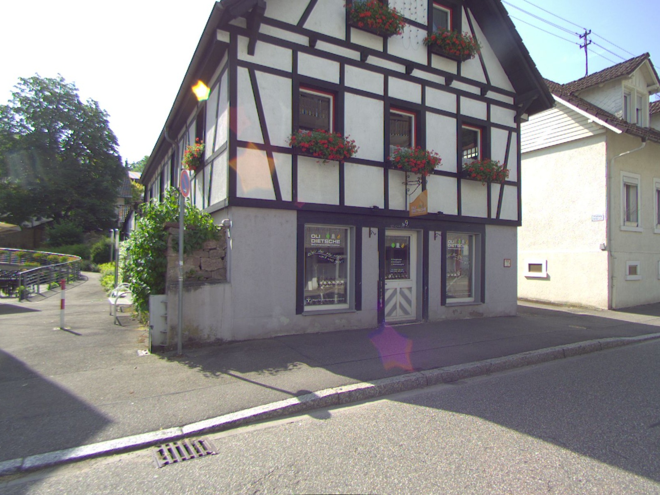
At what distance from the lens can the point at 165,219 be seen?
7.40 m

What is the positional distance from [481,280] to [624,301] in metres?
6.25

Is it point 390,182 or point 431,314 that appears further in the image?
point 431,314

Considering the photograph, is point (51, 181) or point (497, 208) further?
point (51, 181)

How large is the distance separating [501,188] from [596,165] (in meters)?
4.45

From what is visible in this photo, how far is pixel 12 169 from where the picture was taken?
35.0 m

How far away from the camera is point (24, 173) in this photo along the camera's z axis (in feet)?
122

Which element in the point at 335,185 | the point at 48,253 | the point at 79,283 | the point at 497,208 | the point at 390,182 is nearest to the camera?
the point at 335,185

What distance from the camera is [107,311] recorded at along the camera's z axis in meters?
11.1

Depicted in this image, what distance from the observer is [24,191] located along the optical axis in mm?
41787

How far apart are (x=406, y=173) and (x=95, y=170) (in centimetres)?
3747

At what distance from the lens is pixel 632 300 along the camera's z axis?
13006 millimetres

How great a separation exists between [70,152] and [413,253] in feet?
130

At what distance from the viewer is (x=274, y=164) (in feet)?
24.7

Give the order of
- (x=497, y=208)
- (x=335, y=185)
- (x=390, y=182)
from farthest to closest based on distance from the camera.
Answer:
(x=497, y=208) > (x=390, y=182) > (x=335, y=185)

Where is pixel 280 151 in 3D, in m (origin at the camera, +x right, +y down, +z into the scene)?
(-0.92, -1.72, 7.59)

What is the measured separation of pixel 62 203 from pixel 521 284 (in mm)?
36978

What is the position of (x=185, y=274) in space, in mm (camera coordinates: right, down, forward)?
(-2524, 457, 7150)

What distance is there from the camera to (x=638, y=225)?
13.2m

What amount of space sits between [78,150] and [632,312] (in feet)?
140

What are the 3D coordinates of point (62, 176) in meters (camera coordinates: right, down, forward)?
(-23.35, -5.96, 36.07)

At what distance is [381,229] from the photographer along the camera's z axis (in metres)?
8.79

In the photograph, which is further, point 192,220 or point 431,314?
point 431,314
